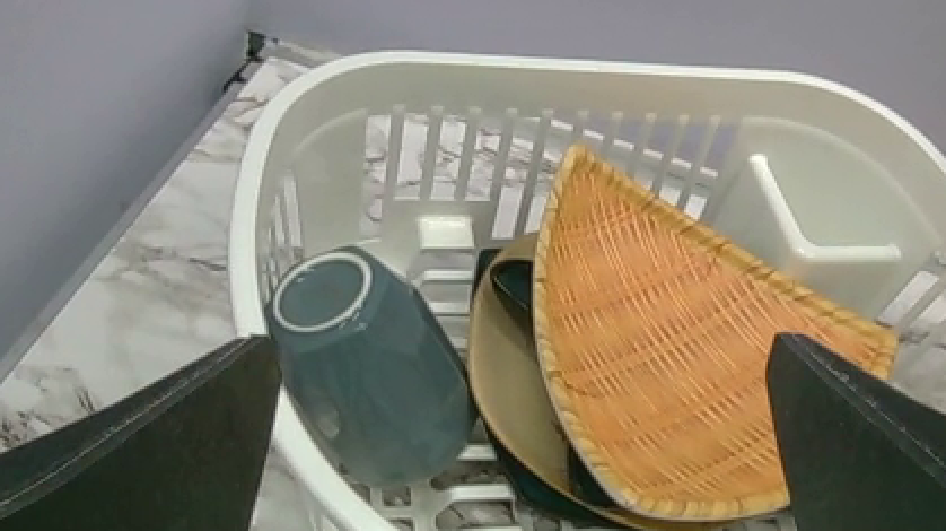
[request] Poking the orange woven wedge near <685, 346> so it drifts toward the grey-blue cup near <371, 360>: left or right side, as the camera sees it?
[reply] right
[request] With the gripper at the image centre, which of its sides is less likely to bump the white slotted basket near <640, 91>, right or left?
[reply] left
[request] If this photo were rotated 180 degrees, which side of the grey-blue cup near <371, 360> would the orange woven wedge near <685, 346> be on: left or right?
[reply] left
